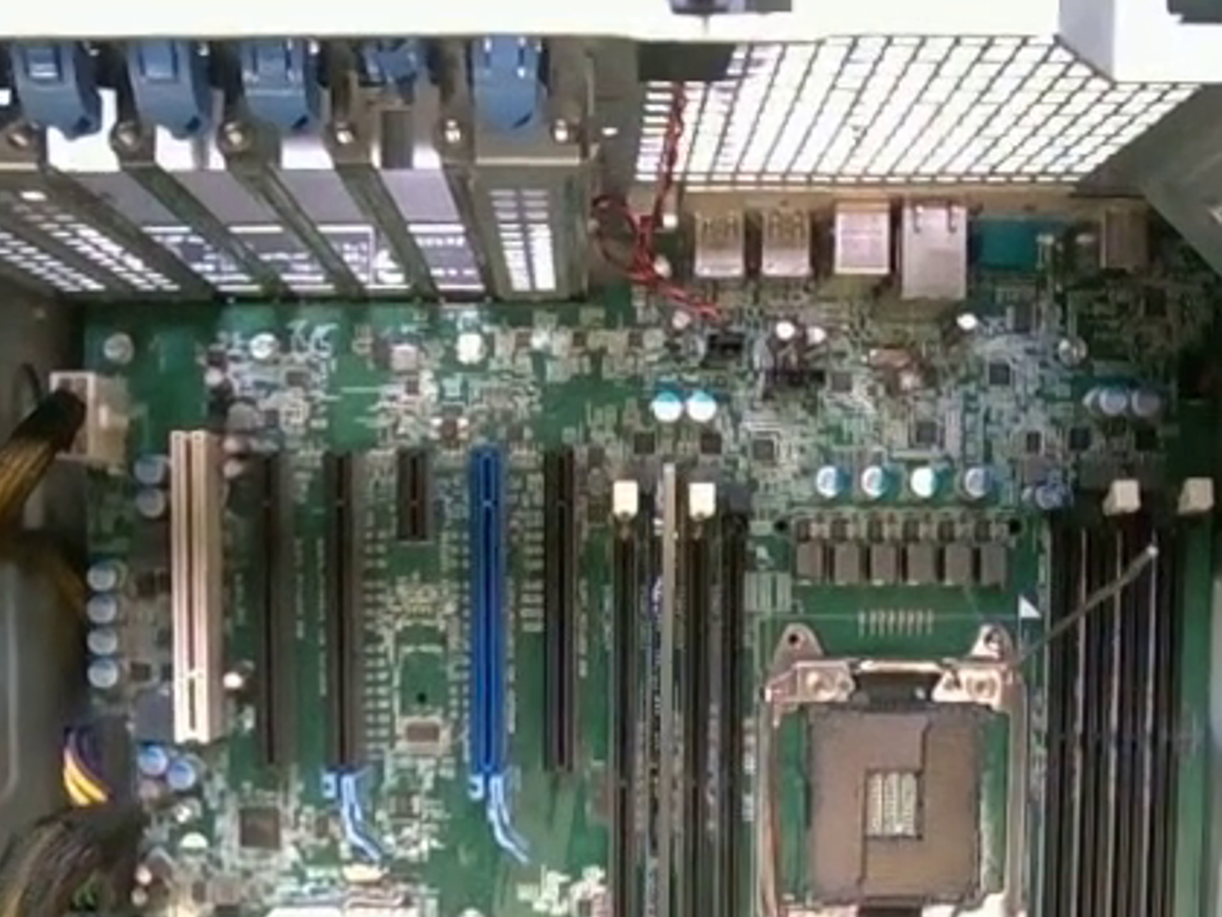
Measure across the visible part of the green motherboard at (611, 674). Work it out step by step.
True size ≈ 27.0 cm
Opposite edges: (91, 676), (1045, 674)
Apparent size = √((1045 - 91)² + (676 - 674)²) = 954 px
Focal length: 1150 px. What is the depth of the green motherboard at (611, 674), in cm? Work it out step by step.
Depth = focal length · true size / apparent size = 1150 · 27.0 / 954 = 32.5 cm
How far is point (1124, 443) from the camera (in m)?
0.32
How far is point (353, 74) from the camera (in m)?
0.21
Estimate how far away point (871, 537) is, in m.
0.32
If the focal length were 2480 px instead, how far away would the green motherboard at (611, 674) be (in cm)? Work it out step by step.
Depth = focal length · true size / apparent size = 2480 · 27.0 / 954 = 70.2 cm
